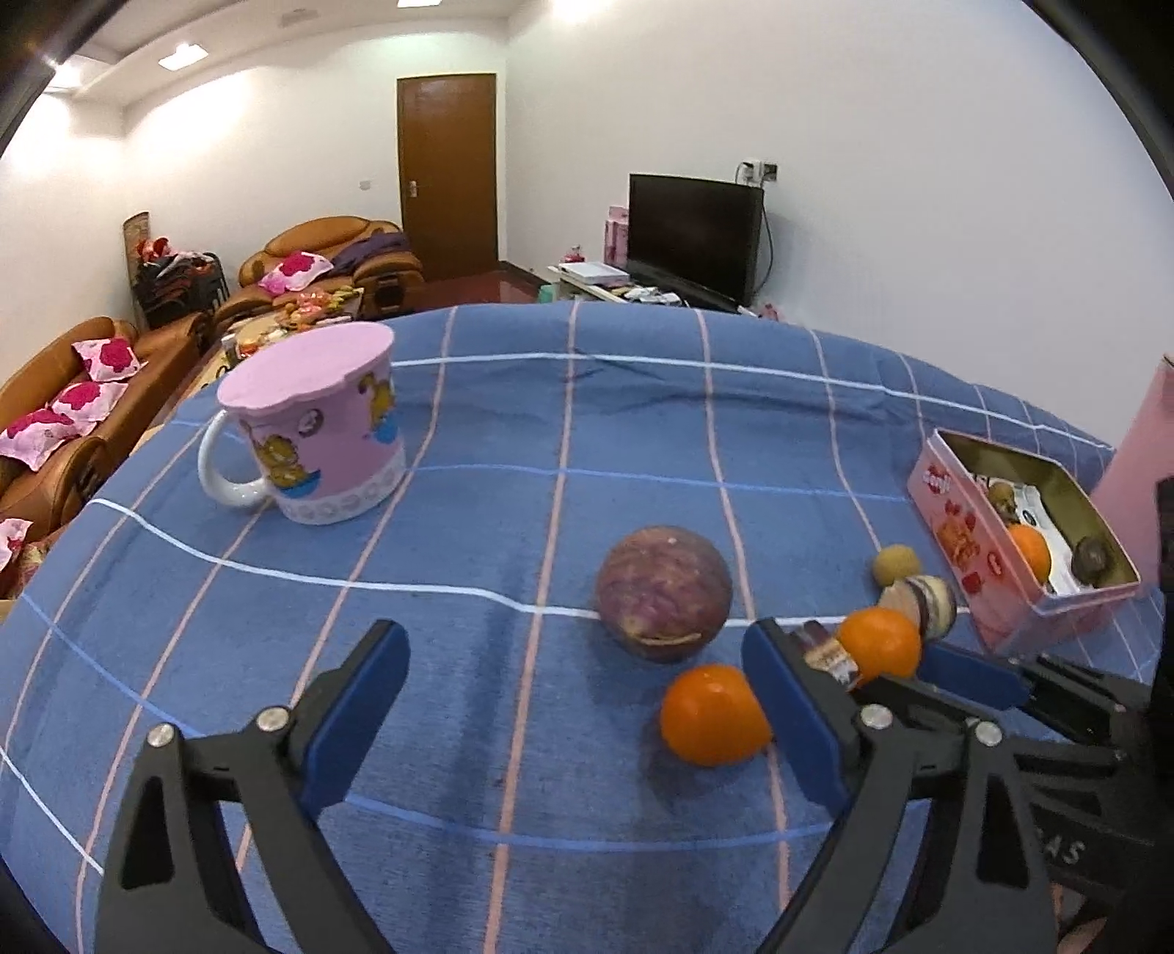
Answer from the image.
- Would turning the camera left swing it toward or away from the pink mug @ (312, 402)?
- toward
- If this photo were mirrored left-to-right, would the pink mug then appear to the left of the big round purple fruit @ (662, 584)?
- no
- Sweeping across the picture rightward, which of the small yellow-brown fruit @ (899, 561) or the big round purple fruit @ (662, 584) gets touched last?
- the small yellow-brown fruit
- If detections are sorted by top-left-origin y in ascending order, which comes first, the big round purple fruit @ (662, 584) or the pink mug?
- the pink mug
